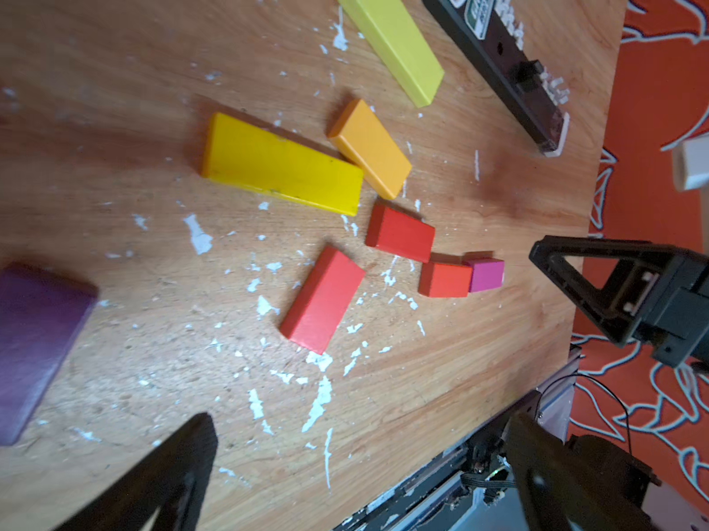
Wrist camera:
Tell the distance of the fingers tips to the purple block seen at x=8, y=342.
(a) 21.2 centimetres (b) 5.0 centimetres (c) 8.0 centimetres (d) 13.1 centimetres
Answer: d
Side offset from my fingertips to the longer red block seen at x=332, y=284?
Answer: Left 1.7 centimetres.
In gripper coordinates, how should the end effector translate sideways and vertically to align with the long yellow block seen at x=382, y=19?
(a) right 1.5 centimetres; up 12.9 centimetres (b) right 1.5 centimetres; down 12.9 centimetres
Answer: a
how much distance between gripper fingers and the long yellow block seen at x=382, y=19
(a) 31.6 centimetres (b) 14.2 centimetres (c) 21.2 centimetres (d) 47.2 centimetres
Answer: c
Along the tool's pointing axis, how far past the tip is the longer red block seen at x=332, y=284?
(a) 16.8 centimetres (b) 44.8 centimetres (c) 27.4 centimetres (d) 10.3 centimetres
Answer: d
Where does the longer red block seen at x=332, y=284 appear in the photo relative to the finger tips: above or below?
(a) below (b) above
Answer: b
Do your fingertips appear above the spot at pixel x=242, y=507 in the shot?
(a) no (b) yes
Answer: b
